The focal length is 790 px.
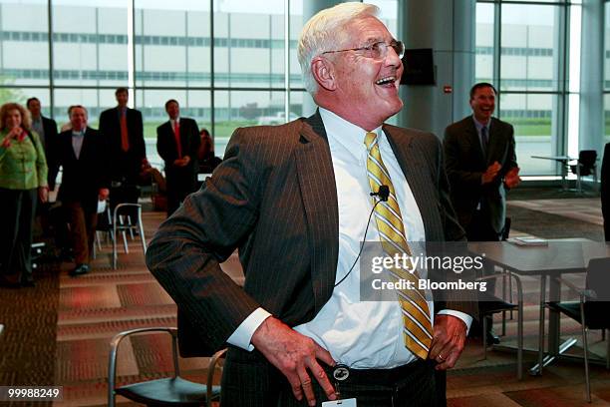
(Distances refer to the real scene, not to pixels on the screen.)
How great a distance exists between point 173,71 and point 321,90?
48.9 feet

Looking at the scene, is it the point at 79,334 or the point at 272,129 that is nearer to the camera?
the point at 272,129

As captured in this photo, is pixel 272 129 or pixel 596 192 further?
pixel 596 192

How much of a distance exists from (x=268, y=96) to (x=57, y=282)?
9.91 m

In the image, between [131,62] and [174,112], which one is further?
[131,62]

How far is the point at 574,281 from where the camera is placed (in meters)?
7.23

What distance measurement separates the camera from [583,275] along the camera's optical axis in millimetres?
7336

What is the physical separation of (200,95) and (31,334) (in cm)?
1131

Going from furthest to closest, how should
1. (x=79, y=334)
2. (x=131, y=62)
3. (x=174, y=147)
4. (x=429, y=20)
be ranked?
(x=131, y=62) → (x=429, y=20) → (x=174, y=147) → (x=79, y=334)

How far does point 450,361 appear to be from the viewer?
77.0 inches

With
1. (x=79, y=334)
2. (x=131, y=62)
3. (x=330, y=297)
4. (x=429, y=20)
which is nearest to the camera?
(x=330, y=297)

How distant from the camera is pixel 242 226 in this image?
1.83 m

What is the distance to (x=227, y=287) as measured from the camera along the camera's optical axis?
1717 millimetres

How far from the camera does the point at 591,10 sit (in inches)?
725

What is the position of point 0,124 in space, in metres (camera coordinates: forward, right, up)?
(7.32, -2.81, 0.73)

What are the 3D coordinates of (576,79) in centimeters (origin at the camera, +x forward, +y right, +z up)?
(1889, 647, 296)

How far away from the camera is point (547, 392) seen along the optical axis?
466 centimetres

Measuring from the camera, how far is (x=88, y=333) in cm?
592

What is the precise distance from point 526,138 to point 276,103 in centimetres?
621

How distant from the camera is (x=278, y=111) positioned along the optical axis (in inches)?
678

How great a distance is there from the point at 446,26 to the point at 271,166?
12071mm

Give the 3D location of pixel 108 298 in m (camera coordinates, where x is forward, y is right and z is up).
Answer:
(7.10, -1.76, -0.85)

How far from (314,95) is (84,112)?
6601mm
